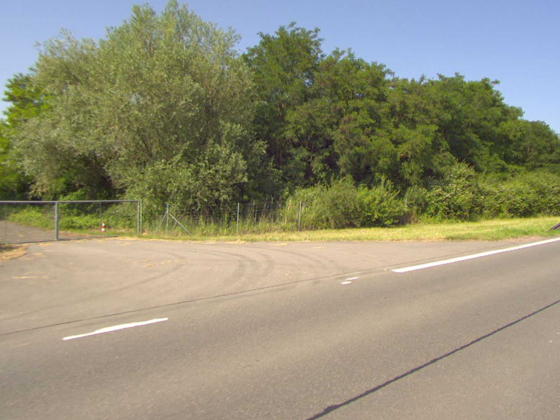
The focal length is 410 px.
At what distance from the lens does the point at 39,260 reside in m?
11.9

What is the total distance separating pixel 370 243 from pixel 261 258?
14.6 ft

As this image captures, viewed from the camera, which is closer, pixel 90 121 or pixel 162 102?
pixel 162 102

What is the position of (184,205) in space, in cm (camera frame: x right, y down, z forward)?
(-459, -22, 2013)

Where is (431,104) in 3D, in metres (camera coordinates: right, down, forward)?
(11.32, -7.57, 30.29)

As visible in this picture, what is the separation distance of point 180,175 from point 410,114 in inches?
715

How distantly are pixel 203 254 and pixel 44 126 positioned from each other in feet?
51.7

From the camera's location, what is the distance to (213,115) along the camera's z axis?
22372 mm

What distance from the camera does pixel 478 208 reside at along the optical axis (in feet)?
94.0

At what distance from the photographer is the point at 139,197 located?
22.3 metres

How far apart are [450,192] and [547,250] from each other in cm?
1745

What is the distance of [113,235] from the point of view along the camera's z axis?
1935cm

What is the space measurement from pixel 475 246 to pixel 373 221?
12.1 metres

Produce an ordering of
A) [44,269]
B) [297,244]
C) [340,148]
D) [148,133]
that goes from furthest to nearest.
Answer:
[340,148] > [148,133] > [297,244] > [44,269]

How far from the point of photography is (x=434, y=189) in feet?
90.4

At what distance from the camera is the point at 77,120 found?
2084 cm

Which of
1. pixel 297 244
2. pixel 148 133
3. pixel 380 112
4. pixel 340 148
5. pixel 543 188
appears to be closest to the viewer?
pixel 297 244

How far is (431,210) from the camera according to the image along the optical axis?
26.6 meters

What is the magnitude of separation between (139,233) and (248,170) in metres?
6.50

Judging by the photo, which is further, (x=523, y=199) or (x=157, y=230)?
(x=523, y=199)

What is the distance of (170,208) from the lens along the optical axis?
66.0 feet

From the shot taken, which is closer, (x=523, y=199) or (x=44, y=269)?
(x=44, y=269)

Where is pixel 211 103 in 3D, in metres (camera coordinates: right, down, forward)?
(-4.08, -6.13, 24.77)
